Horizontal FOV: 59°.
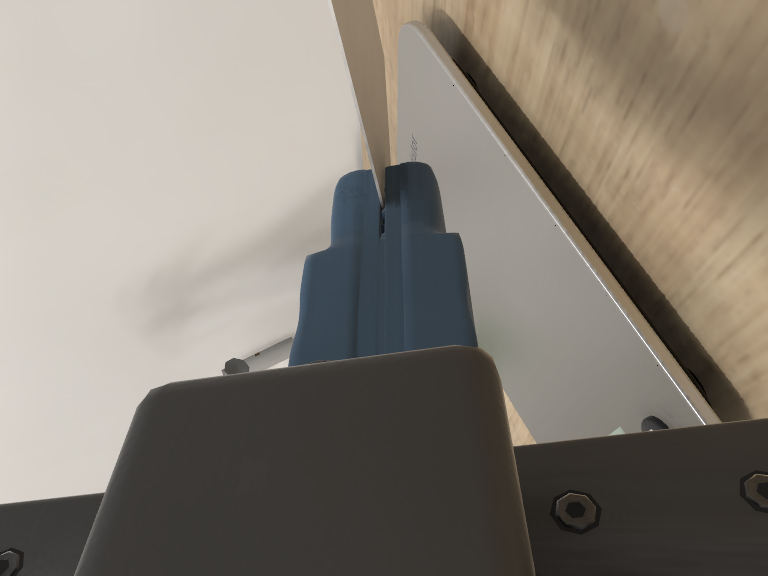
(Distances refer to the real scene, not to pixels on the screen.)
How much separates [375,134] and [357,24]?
0.071 feet

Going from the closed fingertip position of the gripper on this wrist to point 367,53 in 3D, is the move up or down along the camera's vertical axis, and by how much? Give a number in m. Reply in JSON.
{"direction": "up", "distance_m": 0.035}

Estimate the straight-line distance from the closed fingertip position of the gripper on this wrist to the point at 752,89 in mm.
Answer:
89

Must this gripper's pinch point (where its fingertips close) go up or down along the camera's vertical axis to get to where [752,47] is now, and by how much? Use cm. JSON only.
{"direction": "up", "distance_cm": 3.8}

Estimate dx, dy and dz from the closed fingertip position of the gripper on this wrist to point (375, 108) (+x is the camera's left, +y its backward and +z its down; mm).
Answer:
(4, 10, -23)

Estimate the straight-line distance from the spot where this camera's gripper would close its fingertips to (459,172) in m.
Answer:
0.150

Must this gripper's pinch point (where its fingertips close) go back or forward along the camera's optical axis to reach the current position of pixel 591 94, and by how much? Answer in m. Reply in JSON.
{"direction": "forward", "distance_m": 0.060}

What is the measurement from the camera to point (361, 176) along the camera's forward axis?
0.145 m

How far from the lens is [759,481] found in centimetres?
6.5

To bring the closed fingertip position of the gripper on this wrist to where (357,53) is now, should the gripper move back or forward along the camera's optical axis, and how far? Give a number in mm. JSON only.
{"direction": "back", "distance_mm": 29}

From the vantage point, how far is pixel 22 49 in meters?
0.324

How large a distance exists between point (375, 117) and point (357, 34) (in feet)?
0.060

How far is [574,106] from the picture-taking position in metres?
0.229

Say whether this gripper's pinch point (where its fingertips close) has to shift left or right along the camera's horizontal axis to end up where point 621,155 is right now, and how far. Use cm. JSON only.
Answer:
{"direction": "right", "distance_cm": 7.3}

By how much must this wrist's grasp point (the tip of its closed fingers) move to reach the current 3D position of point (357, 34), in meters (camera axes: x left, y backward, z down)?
(0.007, 0.025, -0.033)

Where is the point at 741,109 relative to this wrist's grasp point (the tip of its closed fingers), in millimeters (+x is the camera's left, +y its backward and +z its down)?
(-84, -7, -27)

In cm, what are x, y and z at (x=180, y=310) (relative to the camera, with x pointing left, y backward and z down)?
(17.8, -59.7, 2.0)

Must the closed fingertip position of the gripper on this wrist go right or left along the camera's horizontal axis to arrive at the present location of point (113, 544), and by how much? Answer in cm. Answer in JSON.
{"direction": "left", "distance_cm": 2.1}

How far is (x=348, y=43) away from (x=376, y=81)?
4.4cm

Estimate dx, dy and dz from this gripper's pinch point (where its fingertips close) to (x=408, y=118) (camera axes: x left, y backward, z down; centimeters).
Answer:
(-1.0, -17.3, -6.6)
